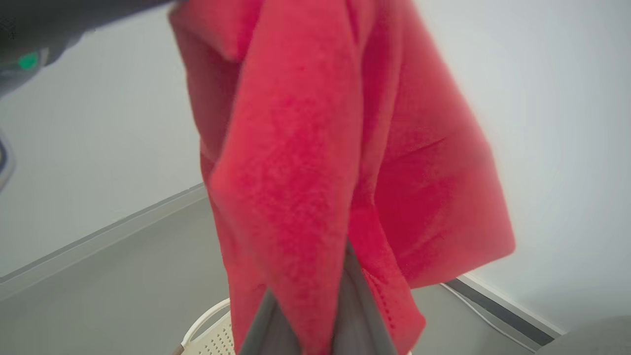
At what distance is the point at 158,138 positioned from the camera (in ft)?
2.091

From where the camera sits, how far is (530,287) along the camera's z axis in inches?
19.81

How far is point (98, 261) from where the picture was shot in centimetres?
62.9

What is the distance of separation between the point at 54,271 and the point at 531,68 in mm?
1071

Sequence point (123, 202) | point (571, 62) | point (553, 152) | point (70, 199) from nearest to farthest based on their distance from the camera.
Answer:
point (571, 62) < point (553, 152) < point (70, 199) < point (123, 202)

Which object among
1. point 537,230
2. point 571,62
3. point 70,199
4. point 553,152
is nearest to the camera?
point 571,62

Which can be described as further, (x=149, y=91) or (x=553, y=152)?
(x=149, y=91)

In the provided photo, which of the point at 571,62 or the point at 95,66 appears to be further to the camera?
the point at 95,66

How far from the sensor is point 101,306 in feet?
1.695

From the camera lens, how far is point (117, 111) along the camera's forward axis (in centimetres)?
54.1

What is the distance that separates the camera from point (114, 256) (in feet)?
2.092

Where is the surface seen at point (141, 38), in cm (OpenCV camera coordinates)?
(-37.7, -34.3, 51.2)

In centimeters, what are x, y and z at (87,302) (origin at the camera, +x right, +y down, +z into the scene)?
(-50.9, 23.7, 52.0)

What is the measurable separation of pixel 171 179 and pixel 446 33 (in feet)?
2.504

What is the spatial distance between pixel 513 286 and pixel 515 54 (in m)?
0.471

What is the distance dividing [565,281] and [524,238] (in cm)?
10.9

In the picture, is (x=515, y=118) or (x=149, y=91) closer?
(x=515, y=118)

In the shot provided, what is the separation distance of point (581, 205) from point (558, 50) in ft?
0.833

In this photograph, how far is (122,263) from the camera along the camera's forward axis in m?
0.625

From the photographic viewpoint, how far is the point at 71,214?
1.871 feet

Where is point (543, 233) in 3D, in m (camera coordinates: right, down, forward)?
(0.434, 0.071, 0.448)

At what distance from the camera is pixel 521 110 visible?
0.396 meters

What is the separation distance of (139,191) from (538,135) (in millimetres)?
908
